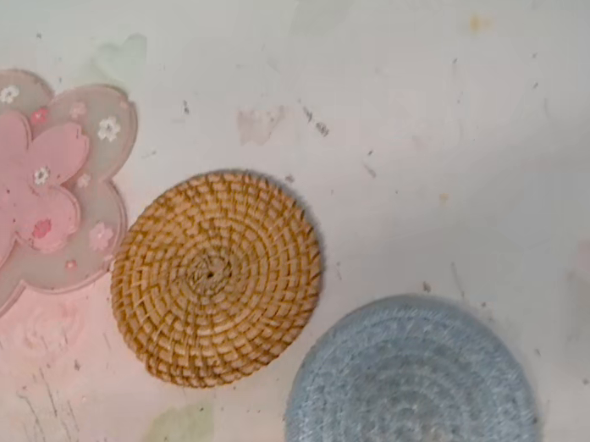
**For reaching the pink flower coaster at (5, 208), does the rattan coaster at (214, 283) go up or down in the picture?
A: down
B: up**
B

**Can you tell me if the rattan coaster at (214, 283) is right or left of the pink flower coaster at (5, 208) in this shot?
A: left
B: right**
B

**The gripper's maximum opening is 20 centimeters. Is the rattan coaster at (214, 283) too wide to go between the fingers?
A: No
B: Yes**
A

